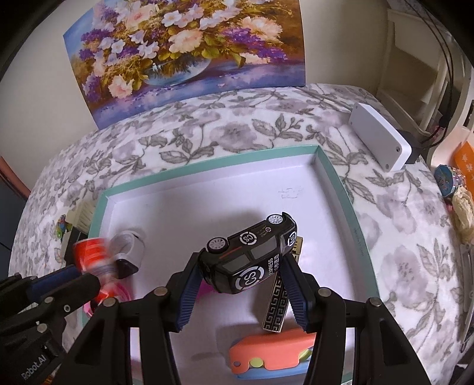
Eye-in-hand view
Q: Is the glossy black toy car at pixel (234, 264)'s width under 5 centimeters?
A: yes
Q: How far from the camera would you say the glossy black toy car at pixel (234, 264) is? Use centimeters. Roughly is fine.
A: Looks like 9 centimeters.
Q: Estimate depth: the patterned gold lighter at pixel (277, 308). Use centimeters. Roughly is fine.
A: About 12 centimeters from the camera.
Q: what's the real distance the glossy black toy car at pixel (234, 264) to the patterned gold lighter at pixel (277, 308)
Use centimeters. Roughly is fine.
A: Estimated: 6 centimeters.
